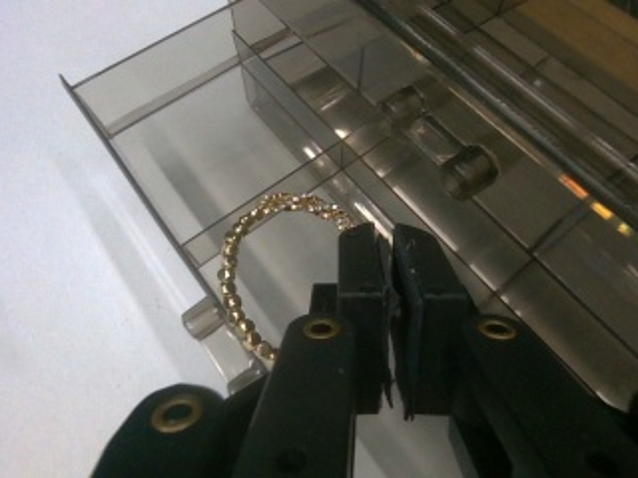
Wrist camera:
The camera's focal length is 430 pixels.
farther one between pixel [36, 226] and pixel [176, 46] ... pixel [36, 226]
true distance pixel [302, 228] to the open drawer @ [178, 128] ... 9 centimetres
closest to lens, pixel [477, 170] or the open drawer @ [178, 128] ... pixel [477, 170]
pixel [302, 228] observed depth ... 20 centimetres
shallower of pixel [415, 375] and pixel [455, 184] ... pixel [415, 375]
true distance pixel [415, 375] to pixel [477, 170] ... 6 centimetres
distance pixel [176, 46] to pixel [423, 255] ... 14 centimetres
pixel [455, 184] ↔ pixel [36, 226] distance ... 19 centimetres
